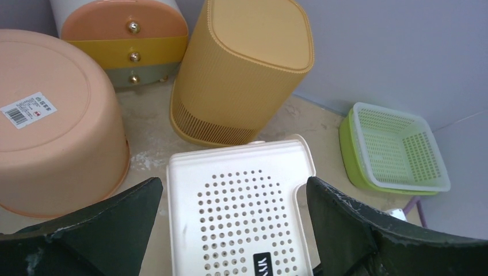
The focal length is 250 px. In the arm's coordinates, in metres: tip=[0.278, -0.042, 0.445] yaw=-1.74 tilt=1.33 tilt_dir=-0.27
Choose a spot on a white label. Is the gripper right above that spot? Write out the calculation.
White label: pixel (29, 109)
Going straight down, the gripper lands at: (183, 222)
Offset right in the image ≈ -0.191 m
Offset up in the image ≈ 0.116 m
Image right, in the arm's axes = (cos(yaw), sin(yaw)) = (cos(-1.74), sin(-1.74)) = (-0.168, -0.986)
Image up, in the arm's axes = (-sin(yaw), cos(yaw)) = (0.986, -0.168)
Move = offset right × image right + offset up × image up = -0.191 × (-0.168, -0.986) + 0.116 × (0.986, -0.168) = (0.146, 0.169) m
Target = tip + move = (0.278, -0.042) + (0.146, 0.169) = (0.424, 0.127) m
Distance to move = √(0.146² + 0.169²) = 0.223 m
Lined up (within 0.02 m)? 0.223 ≥ 0.02, so no
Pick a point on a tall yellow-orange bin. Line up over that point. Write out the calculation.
Tall yellow-orange bin: pixel (248, 61)
Going straight down, the gripper lands at: (183, 222)
Offset right in the image ≈ 0.064 m
Offset up in the image ≈ 0.239 m
Image right, in the arm's axes = (cos(yaw), sin(yaw)) = (cos(-1.74), sin(-1.74)) = (-0.168, -0.986)
Image up, in the arm's axes = (-sin(yaw), cos(yaw)) = (0.986, -0.168)
Move = offset right × image right + offset up × image up = 0.064 × (-0.168, -0.986) + 0.239 × (0.986, -0.168) = (0.225, -0.103) m
Target = tip + move = (0.278, -0.042) + (0.225, -0.103) = (0.503, -0.145) m
Distance to move = √(0.225² + (-0.103)²) = 0.247 m
Lined up to begin with (within 0.02 m)? 0.247 ≥ 0.02, so no
